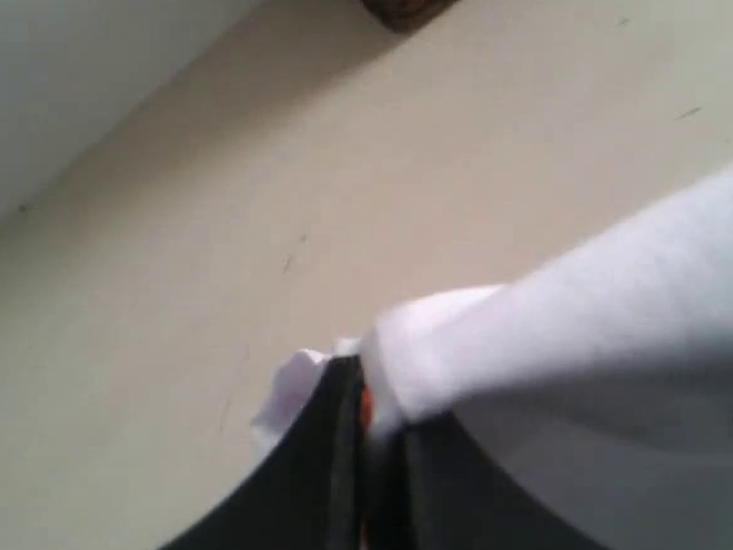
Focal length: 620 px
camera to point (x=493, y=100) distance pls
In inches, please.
18.6 in
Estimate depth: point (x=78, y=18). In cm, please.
60.0 cm
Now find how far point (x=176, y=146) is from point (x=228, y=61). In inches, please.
4.5 in
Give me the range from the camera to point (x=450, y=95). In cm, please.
49.5 cm
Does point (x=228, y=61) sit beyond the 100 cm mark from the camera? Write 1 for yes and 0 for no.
0
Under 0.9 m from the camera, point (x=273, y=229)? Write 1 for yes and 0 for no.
1
